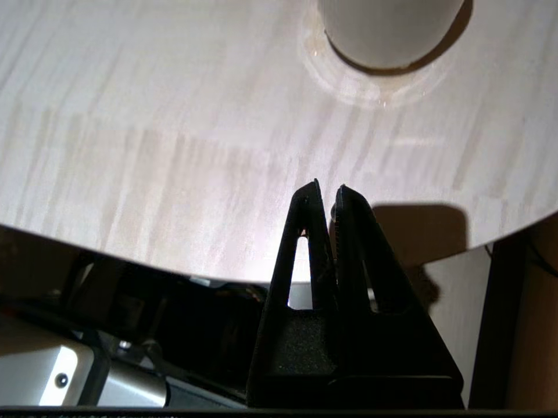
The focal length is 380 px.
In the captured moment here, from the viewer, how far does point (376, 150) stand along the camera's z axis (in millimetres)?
200

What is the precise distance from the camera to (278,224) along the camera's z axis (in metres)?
0.206

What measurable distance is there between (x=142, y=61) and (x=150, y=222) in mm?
104

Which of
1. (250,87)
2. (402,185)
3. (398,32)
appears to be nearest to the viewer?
(398,32)

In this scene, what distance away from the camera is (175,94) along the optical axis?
0.763 ft

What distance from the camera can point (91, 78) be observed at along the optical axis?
24.7cm

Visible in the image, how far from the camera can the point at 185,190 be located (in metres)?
0.220

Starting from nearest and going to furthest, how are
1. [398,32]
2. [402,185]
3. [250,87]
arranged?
[398,32], [402,185], [250,87]

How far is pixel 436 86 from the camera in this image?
197 mm

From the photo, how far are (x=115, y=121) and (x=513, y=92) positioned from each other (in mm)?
230

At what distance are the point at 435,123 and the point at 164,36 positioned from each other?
17.4 cm

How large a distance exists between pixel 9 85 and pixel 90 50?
0.201ft

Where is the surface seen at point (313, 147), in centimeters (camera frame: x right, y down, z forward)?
(1.9, -3.4, 20.9)

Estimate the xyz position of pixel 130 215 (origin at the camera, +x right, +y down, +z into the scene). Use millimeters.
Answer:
(-87, 4, 224)

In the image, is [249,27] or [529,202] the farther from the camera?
[249,27]

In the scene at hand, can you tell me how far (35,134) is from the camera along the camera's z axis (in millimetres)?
248

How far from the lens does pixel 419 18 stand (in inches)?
6.25

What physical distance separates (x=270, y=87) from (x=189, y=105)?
0.166 ft

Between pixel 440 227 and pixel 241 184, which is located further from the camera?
pixel 241 184

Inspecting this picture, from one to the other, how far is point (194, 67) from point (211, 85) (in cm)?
1.8

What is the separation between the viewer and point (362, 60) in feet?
0.644

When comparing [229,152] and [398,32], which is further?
[229,152]

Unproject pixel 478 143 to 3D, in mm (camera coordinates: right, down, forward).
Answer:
(103, -34, 186)
